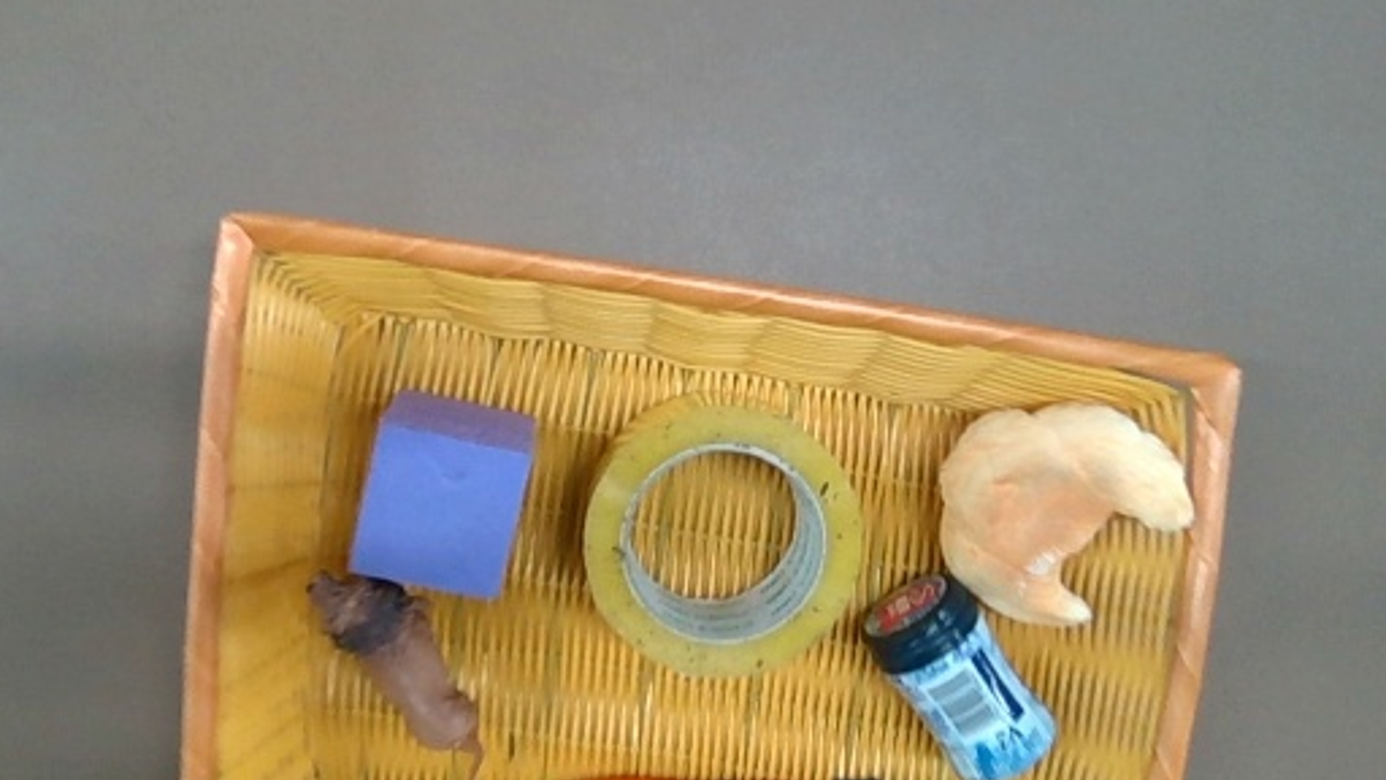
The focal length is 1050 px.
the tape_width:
11.0 cm.
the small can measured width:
4.1 cm.
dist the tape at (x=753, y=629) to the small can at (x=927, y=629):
7.1 cm.
